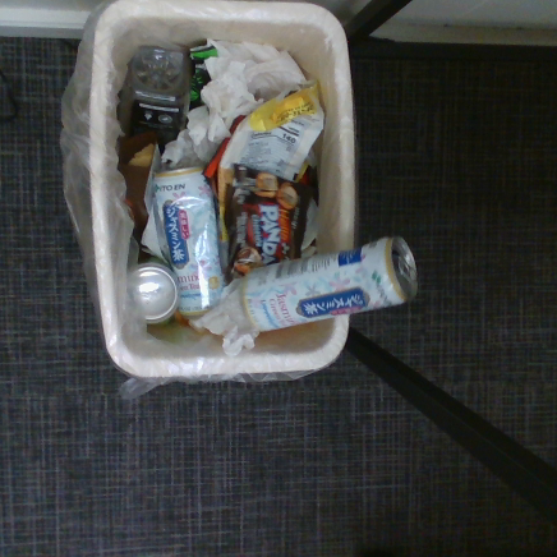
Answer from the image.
The width across the can at (184, 198) works out to 5.2cm.
The object referred to as the can at (184, 198) is roughly 13.8cm long.
